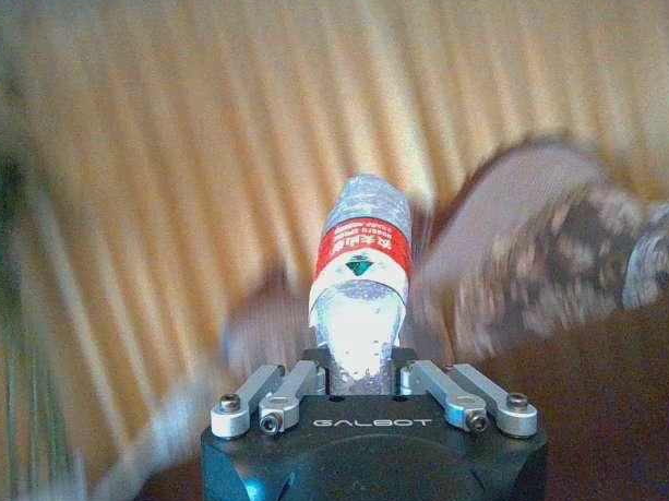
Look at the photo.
**How far does the point at (277,233) lie from the point of view of this shot (m)?**
1.82

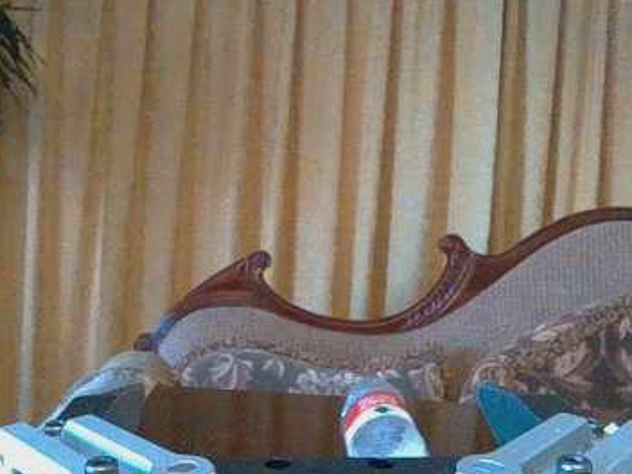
**How far does the bottle at pixel (379,422) lie from the point of view of this shot (m)?**
0.62

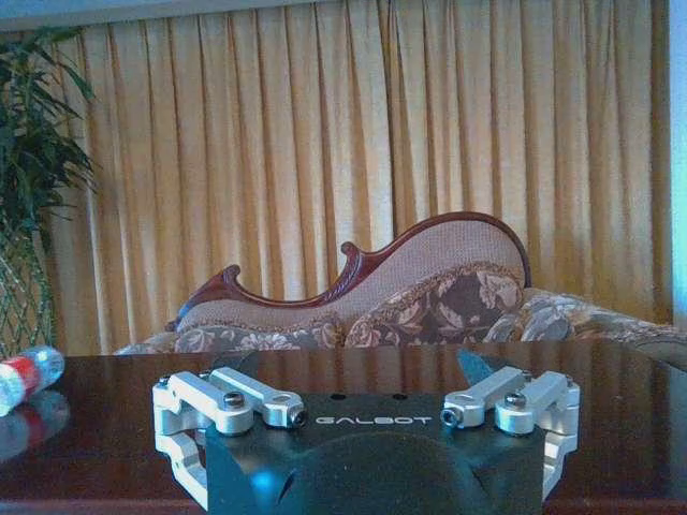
**How far does the point at (196,99) lie from the point of view of this shot (m)?**
2.50

